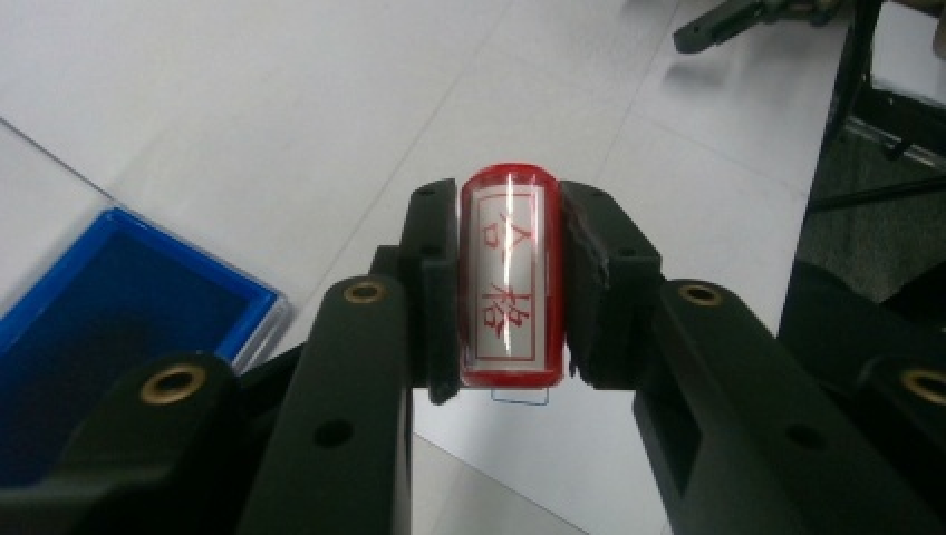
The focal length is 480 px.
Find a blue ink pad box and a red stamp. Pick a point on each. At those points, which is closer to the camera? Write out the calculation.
Blue ink pad box: pixel (101, 324), depth: about 18.6 cm
Red stamp: pixel (509, 277), depth: about 10.1 cm
Depths: 10.1 < 18.6
Answer: red stamp
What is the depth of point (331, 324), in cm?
7.2
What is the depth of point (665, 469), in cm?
7.3
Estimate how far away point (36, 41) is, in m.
0.247
